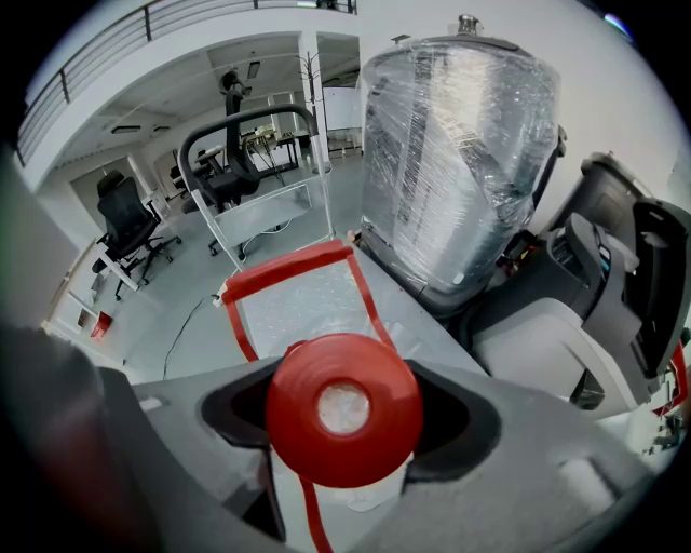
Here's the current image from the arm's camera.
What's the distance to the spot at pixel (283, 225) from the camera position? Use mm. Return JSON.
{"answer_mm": 1350}
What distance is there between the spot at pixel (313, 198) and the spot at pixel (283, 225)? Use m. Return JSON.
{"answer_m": 0.808}
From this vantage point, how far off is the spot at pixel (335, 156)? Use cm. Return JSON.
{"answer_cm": 276.0}
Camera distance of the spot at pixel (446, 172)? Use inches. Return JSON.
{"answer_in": 14.4}
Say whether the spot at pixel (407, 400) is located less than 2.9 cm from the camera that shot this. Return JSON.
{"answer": false}
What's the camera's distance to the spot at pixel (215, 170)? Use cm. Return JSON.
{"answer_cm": 99.5}
